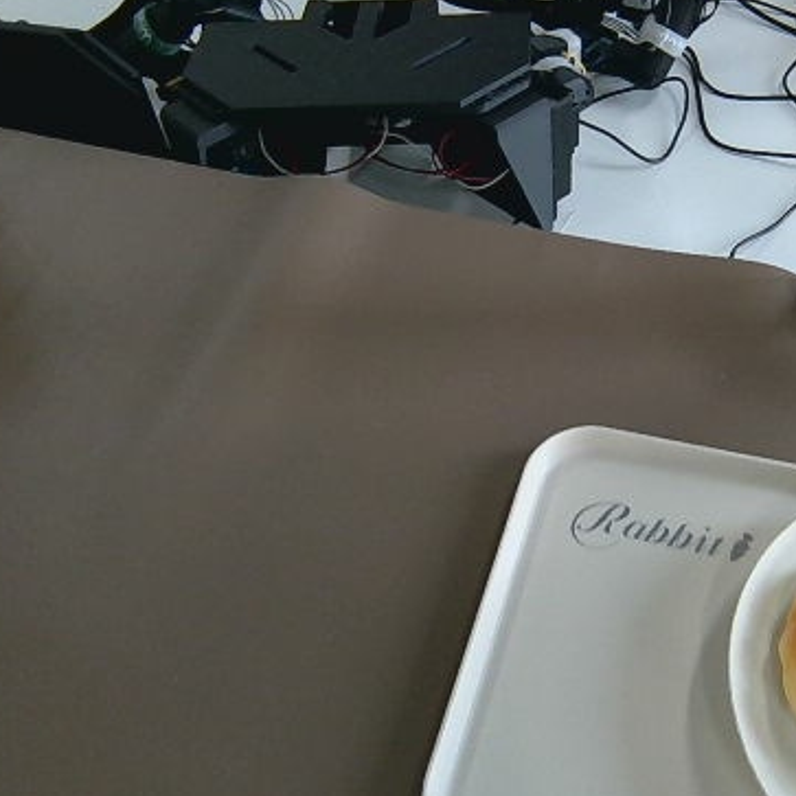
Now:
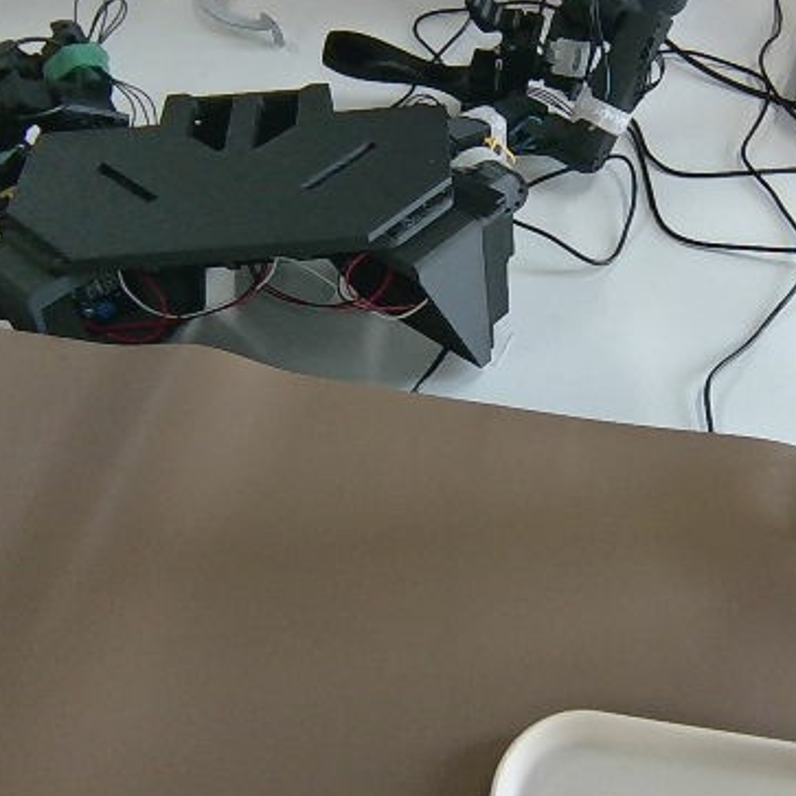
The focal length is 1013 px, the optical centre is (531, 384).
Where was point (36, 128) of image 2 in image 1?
[200, 27]
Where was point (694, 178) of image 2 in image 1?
[739, 100]
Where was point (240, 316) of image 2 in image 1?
[353, 177]
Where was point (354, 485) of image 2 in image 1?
[436, 279]
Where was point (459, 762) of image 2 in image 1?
[501, 459]
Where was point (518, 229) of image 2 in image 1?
[584, 127]
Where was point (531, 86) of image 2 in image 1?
[605, 16]
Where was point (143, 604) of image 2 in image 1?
[275, 347]
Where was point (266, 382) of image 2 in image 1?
[374, 207]
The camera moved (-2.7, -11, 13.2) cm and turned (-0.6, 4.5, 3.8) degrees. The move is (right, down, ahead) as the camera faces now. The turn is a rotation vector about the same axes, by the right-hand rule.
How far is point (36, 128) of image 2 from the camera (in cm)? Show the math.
In image 1: (200, 27)
Lens distortion: small
Corrected for the turn = (200, 27) rotated by (0.6, -4.5, -3.8) degrees = (84, 30)
Parallax in y = 30 - 128 = -98 px
Pixels from centre = 30 - 384 = -354 px
Depth = (focal length * move down - pixels from centre * move ahead) / parallax = (1013 * (-11) - (-354) * 13.2) / (-98) = (-11143 - (-4672.8)) / (-98) = -6470.2 / (-98) = 66.0 cm
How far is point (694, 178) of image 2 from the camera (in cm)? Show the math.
In image 1: (739, 100)
Lens distortion: small
Corrected for the turn = (739, 100) rotated by (0.6, -4.5, -3.8) degrees = (638, 82)
Parallax in y = 82 - 178 = -96 px
Pixels from centre = 82 - 384 = -302 px
Depth = (focal length * move down - pixels from centre * move ahead) / parallax = (1013 * (-11) - (-302) * 13.2) / (-96) = (-11143 - (-3986.4)) / (-96) = -7156.6 / (-96) = 74.5 cm
